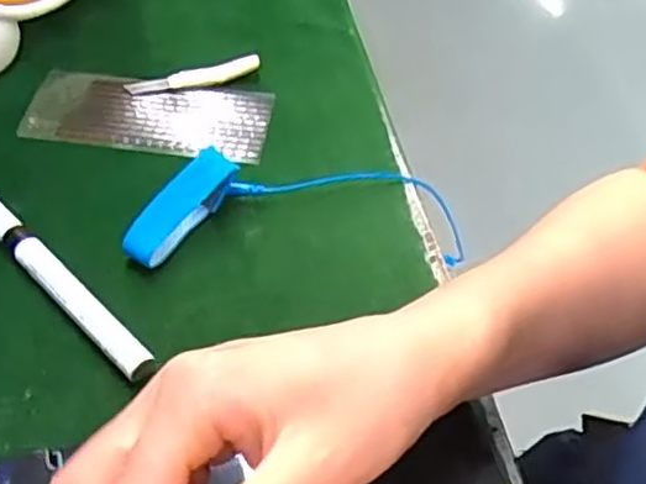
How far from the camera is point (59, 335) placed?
387mm

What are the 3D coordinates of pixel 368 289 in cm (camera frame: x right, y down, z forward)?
(2.5, 2.6, 42.5)

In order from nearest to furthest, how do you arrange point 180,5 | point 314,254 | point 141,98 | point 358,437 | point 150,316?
point 358,437
point 150,316
point 314,254
point 141,98
point 180,5

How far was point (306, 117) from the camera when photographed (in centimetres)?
49.7

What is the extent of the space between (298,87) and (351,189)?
97 mm

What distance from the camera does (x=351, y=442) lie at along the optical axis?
0.747 feet

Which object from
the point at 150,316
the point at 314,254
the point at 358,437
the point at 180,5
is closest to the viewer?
the point at 358,437

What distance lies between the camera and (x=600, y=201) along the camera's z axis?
0.393m

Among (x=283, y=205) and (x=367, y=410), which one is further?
(x=283, y=205)

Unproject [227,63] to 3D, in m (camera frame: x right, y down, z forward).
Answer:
(-0.062, -0.116, 0.505)

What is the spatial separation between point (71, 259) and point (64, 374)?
2.54 inches

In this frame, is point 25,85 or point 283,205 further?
point 25,85

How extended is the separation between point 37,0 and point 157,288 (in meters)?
0.232

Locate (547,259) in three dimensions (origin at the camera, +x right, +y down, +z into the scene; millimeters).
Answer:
(94, 7, 330)

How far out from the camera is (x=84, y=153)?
18.19 inches

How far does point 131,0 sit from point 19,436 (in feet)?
1.156

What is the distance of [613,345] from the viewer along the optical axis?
0.375 metres

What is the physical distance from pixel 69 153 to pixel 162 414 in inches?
11.03

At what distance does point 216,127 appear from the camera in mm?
483

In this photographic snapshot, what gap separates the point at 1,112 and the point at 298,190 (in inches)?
8.06

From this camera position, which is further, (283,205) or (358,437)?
(283,205)

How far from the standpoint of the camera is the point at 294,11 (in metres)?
0.561

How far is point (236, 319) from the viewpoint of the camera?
40.5 cm
